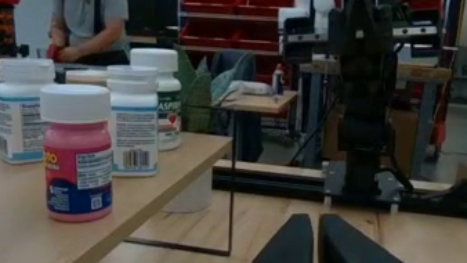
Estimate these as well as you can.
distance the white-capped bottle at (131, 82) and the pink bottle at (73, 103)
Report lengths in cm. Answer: 9.3 centimetres
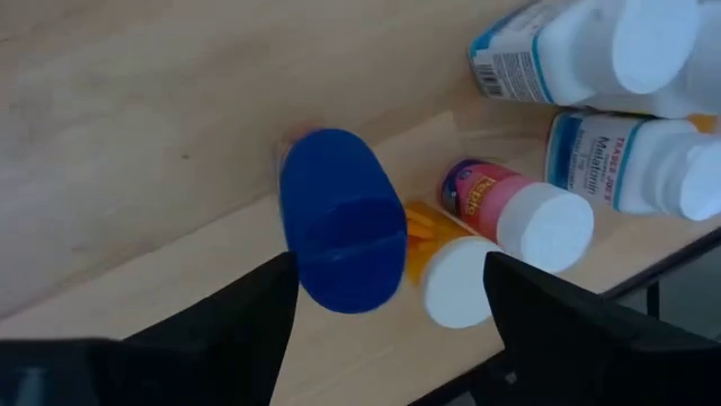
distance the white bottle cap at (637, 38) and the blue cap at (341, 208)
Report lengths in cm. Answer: 12.0 centimetres
